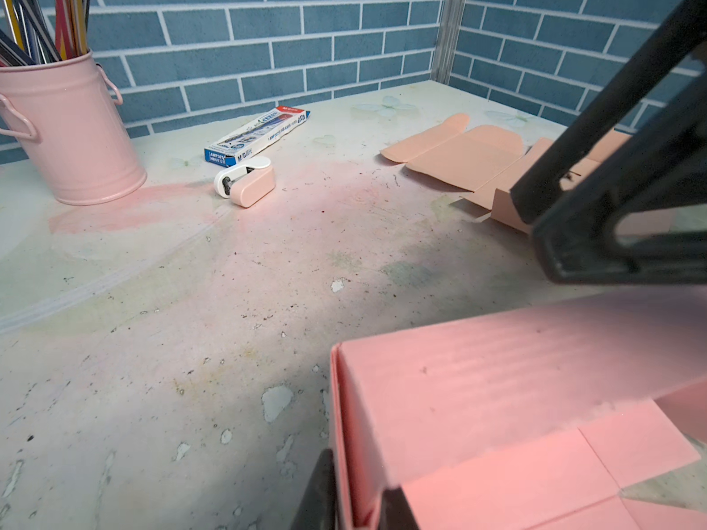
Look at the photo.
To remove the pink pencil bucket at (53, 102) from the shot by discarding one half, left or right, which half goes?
left
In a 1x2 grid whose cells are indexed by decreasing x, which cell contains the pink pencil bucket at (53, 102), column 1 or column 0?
column 1
